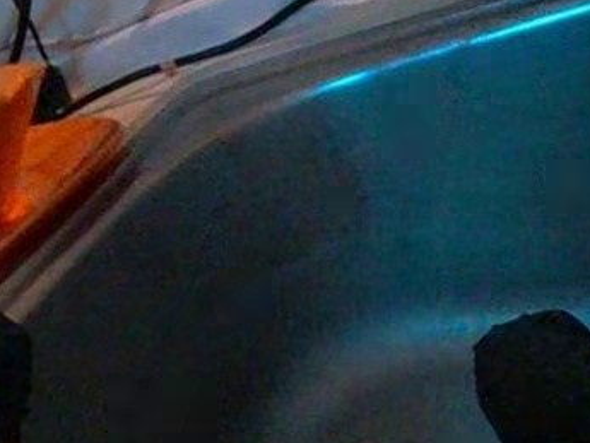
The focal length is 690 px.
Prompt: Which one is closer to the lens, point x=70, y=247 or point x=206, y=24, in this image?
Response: point x=70, y=247

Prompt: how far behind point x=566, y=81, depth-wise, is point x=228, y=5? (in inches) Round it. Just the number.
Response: 6

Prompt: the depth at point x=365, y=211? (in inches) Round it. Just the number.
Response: 15

